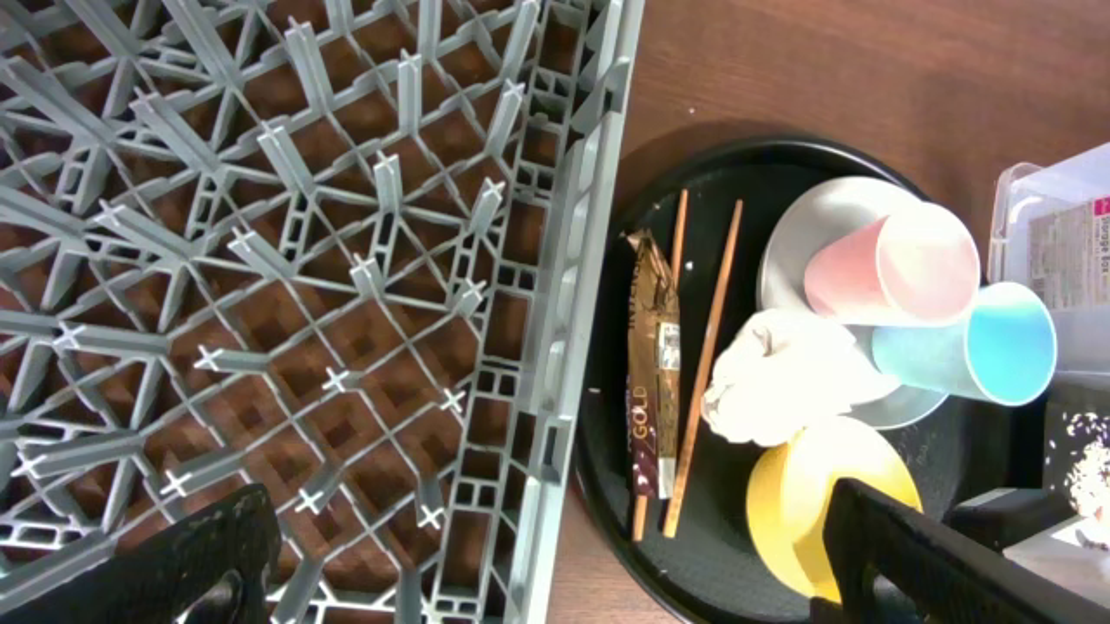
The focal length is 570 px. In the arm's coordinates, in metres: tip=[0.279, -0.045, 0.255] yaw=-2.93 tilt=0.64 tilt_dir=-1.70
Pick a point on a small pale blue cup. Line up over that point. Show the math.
Small pale blue cup: at (984, 357)
Where the gripper would land: (453, 426)
Offset right in the picture ≈ 0.332 m
Offset up in the picture ≈ 0.044 m
Picture right, in the arm's axes = (cos(yaw), sin(yaw)) = (cos(-2.93), sin(-2.93)) = (-0.978, -0.210)
Picture up, in the arm's axes = (-sin(yaw), cos(yaw)) = (0.210, -0.978)
Move = offset right * picture right + offset up * picture up = 0.332 * (-0.978, -0.210) + 0.044 * (0.210, -0.978) = (-0.315, -0.113) m
Target = tip + move = (0.279, -0.045) + (-0.315, -0.113) = (-0.036, -0.158) m
Distance to move = sqrt((-0.315)^2 + (-0.113)^2) = 0.335 m
Lined up already (within 0.02 m)? 0.335 >= 0.02, so no
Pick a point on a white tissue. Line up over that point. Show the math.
White tissue: at (788, 371)
Where the gripper would land: (453, 426)
Offset right in the picture ≈ 0.203 m
Offset up in the picture ≈ 0.034 m
Picture right, in the arm's axes = (cos(yaw), sin(yaw)) = (cos(-2.93), sin(-2.93)) = (-0.978, -0.210)
Picture up, in the arm's axes = (-sin(yaw), cos(yaw)) = (0.210, -0.978)
Move = offset right * picture right + offset up * picture up = 0.203 * (-0.978, -0.210) + 0.034 * (0.210, -0.978) = (-0.191, -0.076) m
Target = tip + move = (0.279, -0.045) + (-0.191, -0.076) = (0.088, -0.121) m
Distance to move = sqrt((-0.191)^2 + (-0.076)^2) = 0.206 m
Lined up already (within 0.02 m)? 0.206 >= 0.02, so no
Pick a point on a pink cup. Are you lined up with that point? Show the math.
Pink cup: at (892, 276)
Where the gripper would land: (453, 426)
Offset right in the picture ≈ 0.251 m
Offset up in the picture ≈ 0.090 m
Picture right, in the arm's axes = (cos(yaw), sin(yaw)) = (cos(-2.93), sin(-2.93)) = (-0.978, -0.210)
Picture up, in the arm's axes = (-sin(yaw), cos(yaw)) = (0.210, -0.978)
Move = offset right * picture right + offset up * picture up = 0.251 * (-0.978, -0.210) + 0.090 * (0.210, -0.978) = (-0.227, -0.141) m
Target = tip + move = (0.279, -0.045) + (-0.227, -0.141) = (0.052, -0.186) m
Distance to move = sqrt((-0.227)^2 + (-0.141)^2) = 0.267 m
Lined up (within 0.02 m)? 0.267 >= 0.02, so no
